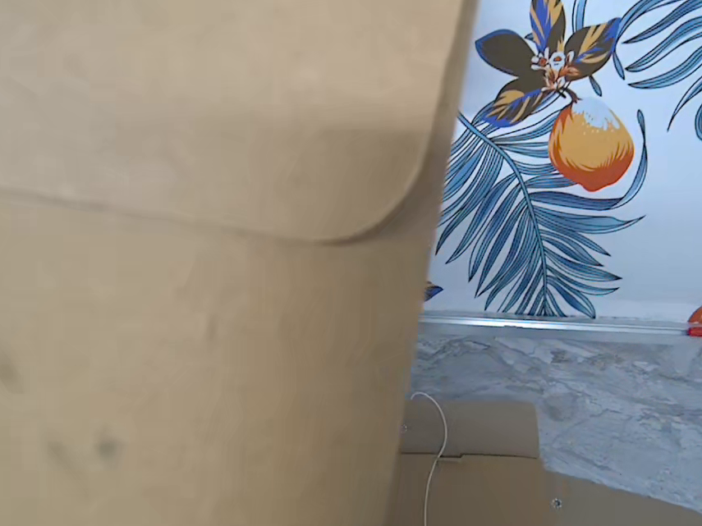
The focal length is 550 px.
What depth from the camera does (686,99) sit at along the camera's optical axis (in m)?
0.46

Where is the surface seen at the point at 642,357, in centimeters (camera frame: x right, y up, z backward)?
(30.9, -9.3, -54.7)

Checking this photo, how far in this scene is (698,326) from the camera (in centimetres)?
57.6

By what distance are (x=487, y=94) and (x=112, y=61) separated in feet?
1.56

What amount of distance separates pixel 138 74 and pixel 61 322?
0.03m

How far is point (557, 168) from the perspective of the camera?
20.61 inches

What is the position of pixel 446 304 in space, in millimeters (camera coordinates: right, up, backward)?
(116, -46, -648)

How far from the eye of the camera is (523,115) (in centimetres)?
50.0

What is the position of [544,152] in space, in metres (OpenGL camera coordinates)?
(0.187, 0.098, -0.516)

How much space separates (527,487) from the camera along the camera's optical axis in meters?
0.44

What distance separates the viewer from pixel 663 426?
1.573 ft

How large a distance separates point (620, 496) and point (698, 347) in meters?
0.22

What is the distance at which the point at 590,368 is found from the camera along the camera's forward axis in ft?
1.78

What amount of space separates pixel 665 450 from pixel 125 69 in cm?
53.2

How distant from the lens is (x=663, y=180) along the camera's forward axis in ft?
1.66

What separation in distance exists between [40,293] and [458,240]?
555 millimetres

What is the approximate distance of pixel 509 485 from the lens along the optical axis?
0.45 m
